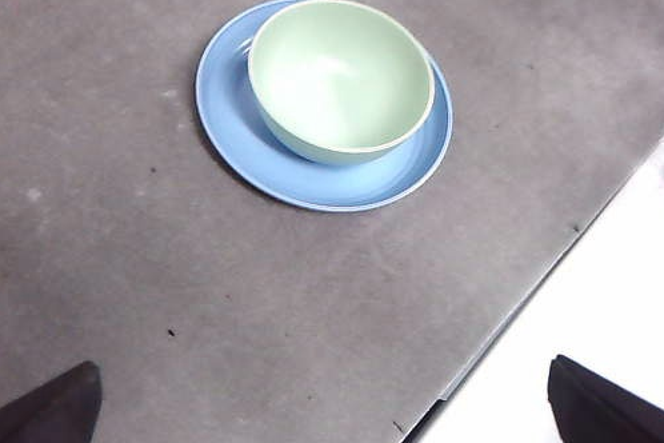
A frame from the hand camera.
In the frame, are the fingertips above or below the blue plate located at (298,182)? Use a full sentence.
In the frame, the fingertips are below the blue plate located at (298,182).
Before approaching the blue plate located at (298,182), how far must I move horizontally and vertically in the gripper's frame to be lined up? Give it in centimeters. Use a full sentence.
To line the gripper up with the blue plate located at (298,182) in its own frame, it should move 2.3cm left and 5.1cm down.
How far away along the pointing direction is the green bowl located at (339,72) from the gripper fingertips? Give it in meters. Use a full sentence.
In the pointing direction, the distance still to close between the jaws and the green bowl located at (339,72) is 0.395m.
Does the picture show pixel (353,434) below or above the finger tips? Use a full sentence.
In the picture, pixel (353,434) is below the finger tips.
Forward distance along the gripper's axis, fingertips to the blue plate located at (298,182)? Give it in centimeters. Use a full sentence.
The approach-axis offset between the TCP and the blue plate located at (298,182) is 32.3cm.
